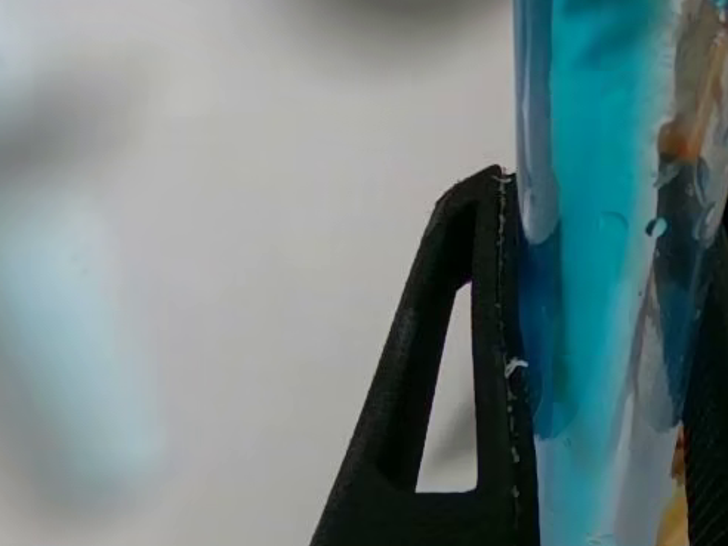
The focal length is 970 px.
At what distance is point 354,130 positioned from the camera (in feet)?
0.737

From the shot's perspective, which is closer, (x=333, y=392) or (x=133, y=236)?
(x=133, y=236)

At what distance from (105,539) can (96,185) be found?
129mm

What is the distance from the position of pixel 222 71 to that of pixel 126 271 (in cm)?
5.0

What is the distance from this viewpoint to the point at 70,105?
178 mm

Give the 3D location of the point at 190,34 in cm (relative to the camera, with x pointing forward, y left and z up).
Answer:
(18.1, 3.1, 4.3)

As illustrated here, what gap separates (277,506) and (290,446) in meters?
0.034

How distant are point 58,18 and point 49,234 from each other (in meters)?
0.047

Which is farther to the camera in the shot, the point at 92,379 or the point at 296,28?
the point at 92,379

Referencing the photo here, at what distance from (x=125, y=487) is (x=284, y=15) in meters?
0.142

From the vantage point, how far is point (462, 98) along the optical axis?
0.784ft

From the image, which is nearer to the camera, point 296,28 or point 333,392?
point 296,28

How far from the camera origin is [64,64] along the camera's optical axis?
0.562 ft

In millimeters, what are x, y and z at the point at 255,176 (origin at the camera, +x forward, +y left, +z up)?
(216, 23, 21)

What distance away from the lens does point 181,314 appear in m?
0.235

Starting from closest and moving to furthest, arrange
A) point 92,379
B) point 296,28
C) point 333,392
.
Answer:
point 296,28 < point 92,379 < point 333,392

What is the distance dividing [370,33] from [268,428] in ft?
0.437

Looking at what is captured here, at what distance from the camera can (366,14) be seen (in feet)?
0.663

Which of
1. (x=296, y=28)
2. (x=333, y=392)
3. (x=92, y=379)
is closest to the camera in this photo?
(x=296, y=28)

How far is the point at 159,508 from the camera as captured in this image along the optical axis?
0.949ft

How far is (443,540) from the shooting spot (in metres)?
0.088

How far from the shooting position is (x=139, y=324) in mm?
228

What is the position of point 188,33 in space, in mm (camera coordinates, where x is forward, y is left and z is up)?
(181, 31, 44)
